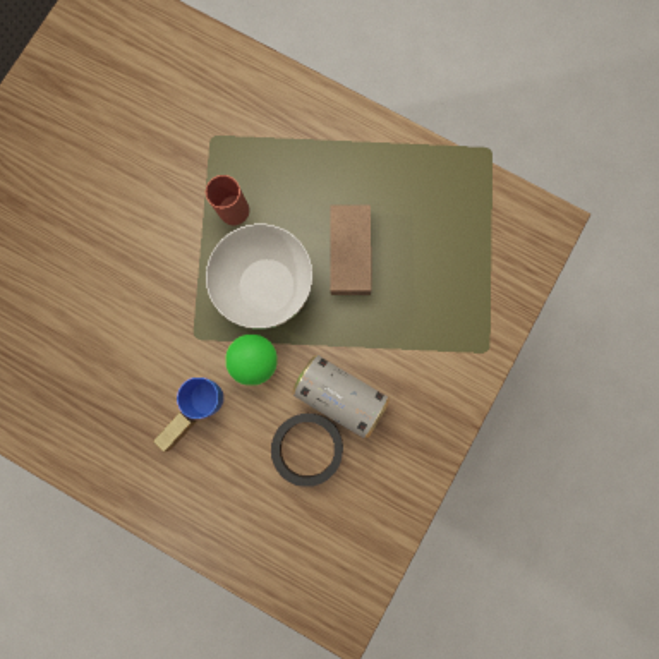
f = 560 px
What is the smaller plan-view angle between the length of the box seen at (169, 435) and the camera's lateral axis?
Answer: about 48°
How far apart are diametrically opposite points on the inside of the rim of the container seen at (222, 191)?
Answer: about 0.045 m
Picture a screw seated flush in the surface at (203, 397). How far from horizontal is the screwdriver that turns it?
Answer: about 89°
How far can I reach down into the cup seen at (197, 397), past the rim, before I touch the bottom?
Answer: about 0.051 m
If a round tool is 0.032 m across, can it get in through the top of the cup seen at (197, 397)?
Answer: yes
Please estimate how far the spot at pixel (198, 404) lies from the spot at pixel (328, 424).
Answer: about 0.192 m
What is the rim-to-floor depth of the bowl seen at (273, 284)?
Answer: about 0.068 m
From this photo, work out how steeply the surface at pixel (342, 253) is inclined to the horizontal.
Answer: about 0°
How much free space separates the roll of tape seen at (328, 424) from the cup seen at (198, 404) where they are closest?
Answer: about 0.085 m
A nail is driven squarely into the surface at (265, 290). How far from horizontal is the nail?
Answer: about 90°
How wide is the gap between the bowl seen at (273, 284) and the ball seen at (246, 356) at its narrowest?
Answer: about 0.010 m
